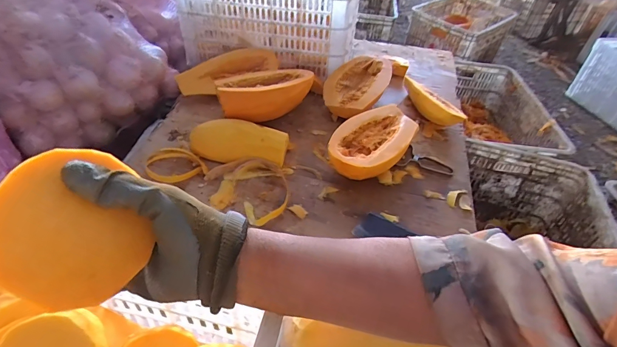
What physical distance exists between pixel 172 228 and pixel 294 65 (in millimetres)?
875

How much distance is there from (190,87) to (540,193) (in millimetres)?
1019

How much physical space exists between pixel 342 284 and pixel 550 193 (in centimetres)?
97.2

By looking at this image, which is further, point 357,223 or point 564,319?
point 357,223

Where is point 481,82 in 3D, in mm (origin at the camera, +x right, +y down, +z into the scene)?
(689, -361, 1428)

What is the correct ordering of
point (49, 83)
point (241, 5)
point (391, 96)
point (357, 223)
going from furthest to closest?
point (391, 96) → point (241, 5) → point (49, 83) → point (357, 223)

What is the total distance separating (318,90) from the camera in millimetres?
1026

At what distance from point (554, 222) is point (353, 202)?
64.8 cm

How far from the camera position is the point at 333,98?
36.88 inches

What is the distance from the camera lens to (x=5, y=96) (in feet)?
2.610

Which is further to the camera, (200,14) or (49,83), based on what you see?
(200,14)

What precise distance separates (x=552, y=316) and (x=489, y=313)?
3.9 cm

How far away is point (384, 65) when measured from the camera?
1.008m

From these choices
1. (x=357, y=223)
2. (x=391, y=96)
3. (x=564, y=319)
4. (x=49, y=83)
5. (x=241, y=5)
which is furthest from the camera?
(x=391, y=96)

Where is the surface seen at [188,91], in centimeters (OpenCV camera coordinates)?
(-33.2, -22.6, 99.4)

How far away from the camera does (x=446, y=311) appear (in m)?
0.264

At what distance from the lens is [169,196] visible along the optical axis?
0.255m

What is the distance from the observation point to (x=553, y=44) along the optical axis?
2.262 metres

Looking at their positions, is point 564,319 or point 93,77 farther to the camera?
point 93,77

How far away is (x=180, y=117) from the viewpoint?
0.946 metres

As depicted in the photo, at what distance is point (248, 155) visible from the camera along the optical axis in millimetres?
800

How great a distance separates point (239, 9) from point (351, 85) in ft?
1.194

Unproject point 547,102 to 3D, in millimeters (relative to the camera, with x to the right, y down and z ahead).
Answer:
(1160, -343, 1745)
